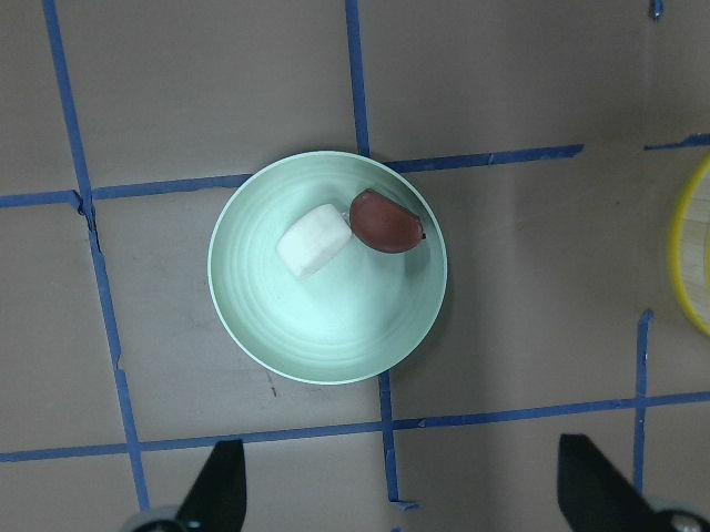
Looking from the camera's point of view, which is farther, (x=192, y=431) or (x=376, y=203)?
(x=192, y=431)

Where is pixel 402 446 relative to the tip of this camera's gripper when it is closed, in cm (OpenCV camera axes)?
(3.0, 11.3, 33.3)

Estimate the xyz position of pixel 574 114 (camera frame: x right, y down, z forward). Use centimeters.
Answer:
(18.2, -12.9, 43.4)

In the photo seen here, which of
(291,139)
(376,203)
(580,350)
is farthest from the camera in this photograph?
(580,350)

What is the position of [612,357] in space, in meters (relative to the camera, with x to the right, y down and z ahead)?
(0.237, 0.083, 0.478)

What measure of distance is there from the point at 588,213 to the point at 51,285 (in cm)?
47.8

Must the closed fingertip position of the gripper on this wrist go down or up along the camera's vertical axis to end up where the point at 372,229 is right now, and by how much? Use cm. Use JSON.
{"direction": "up", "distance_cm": 8.8}

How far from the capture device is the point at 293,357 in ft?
1.506

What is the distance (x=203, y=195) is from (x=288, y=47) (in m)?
0.143

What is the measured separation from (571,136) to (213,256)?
318mm

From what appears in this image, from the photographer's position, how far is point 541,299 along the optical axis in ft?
1.529

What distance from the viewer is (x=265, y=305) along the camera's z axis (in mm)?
456

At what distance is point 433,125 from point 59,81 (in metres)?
0.311

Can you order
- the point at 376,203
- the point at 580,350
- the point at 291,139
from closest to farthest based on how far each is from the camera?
the point at 376,203
the point at 291,139
the point at 580,350

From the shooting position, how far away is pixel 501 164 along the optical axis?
1.448 ft

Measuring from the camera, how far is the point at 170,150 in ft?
1.426

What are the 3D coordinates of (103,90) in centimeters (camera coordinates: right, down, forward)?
(-21.0, -14.7, 42.4)

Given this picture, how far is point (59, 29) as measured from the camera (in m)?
0.414

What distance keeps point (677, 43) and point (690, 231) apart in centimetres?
15.6

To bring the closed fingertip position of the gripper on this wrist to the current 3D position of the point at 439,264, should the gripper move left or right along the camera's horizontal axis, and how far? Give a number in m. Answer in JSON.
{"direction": "right", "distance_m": 0.057}

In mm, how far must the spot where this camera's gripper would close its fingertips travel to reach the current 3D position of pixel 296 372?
303

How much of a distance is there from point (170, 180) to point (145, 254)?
0.069 meters

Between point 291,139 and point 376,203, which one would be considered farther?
point 291,139

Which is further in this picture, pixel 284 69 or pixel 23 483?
pixel 23 483

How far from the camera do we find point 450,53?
16.65 inches

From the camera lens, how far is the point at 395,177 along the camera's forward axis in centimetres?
41.5

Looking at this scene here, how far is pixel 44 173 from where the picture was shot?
1.431 feet
